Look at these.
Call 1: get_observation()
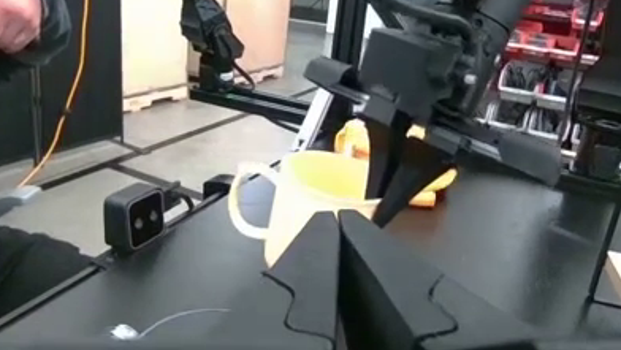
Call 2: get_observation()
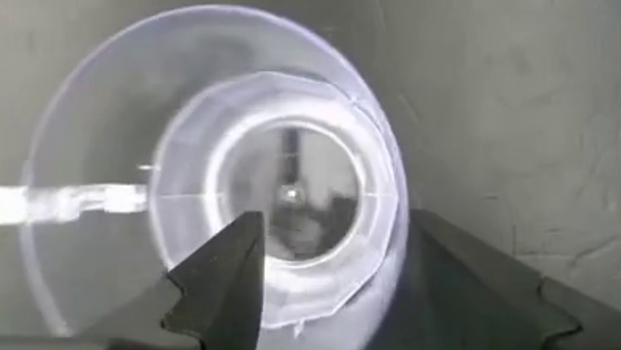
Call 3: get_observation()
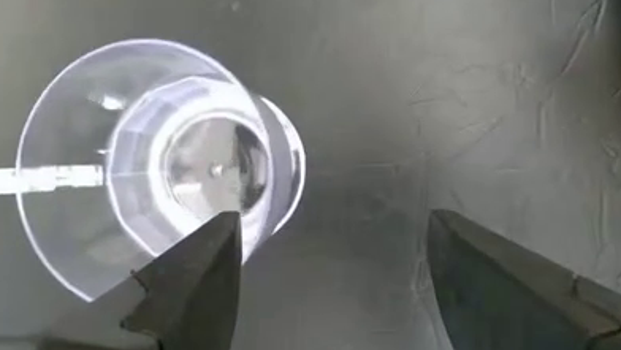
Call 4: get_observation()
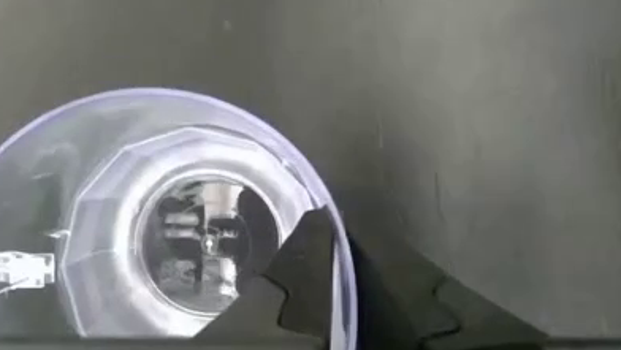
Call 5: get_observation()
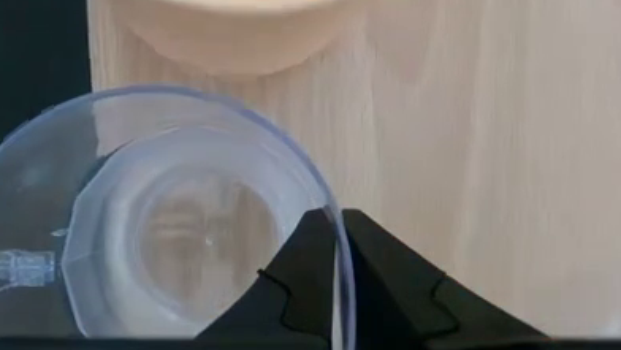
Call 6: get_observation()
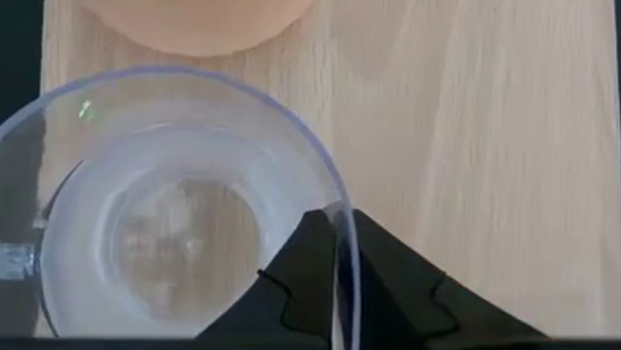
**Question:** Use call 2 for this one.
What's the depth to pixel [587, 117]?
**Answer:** 15.5 cm.

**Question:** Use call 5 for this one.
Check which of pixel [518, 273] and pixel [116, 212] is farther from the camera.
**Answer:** Pixel [518, 273].

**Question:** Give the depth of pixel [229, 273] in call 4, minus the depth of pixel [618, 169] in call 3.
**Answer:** -3.8 cm.

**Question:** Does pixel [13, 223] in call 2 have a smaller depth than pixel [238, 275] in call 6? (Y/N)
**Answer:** N.

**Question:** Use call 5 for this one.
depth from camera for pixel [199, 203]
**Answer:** 15.3 cm.

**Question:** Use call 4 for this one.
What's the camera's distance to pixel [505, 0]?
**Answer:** 15.5 cm.

